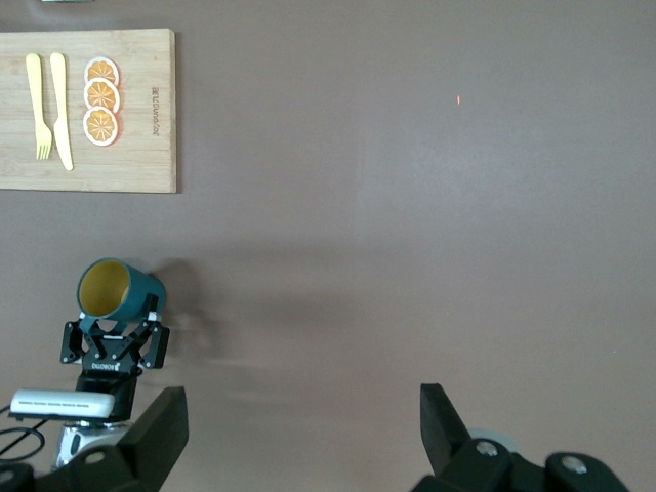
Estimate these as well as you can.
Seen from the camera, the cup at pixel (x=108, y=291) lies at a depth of 21.7in.
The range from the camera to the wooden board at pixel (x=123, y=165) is 23.6in.
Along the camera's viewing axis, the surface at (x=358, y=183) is 22.5in out.
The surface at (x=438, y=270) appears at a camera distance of 22.4in.
